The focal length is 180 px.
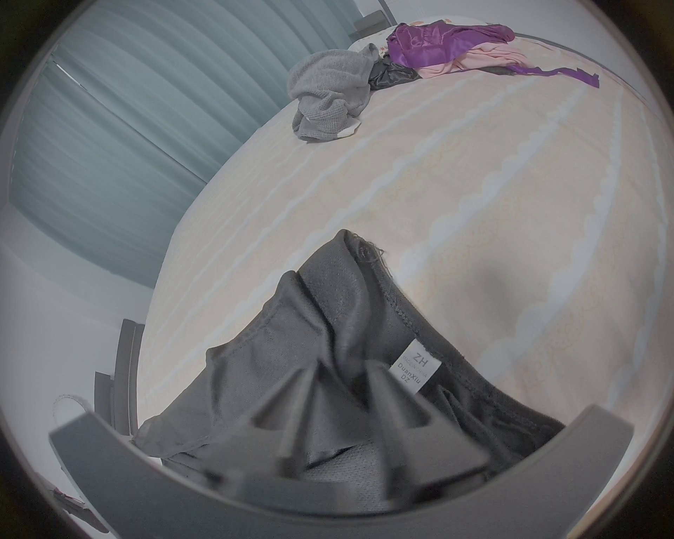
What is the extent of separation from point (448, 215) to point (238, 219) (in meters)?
0.319

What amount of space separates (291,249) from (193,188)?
1572mm

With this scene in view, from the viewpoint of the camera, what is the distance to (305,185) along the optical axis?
0.713ft

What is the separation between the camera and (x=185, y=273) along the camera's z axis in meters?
0.373

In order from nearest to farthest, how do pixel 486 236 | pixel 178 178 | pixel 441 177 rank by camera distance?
pixel 486 236
pixel 441 177
pixel 178 178

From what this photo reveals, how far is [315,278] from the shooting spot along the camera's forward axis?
0.151 m

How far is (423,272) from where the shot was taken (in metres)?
0.106

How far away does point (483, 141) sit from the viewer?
0.368 ft

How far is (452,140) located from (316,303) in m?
0.194

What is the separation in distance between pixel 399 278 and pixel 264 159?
439 mm

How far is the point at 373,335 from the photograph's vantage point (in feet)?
0.346

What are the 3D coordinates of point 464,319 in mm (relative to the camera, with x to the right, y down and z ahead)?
(69, 27, 84)

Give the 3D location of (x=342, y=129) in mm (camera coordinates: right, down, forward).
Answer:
(9, -198, 218)

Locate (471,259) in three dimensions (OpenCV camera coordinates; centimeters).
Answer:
(8.0, -0.6, 9.3)

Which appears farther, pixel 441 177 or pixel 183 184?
pixel 183 184

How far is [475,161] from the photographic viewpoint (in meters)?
0.111

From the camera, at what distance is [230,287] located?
21.7 cm

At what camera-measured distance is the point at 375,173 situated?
161mm

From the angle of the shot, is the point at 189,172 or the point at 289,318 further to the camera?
the point at 189,172

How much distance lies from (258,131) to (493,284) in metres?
1.115

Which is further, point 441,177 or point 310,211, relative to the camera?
point 310,211

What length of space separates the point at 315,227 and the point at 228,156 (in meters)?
1.433

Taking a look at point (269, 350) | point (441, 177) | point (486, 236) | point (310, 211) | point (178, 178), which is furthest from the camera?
point (178, 178)
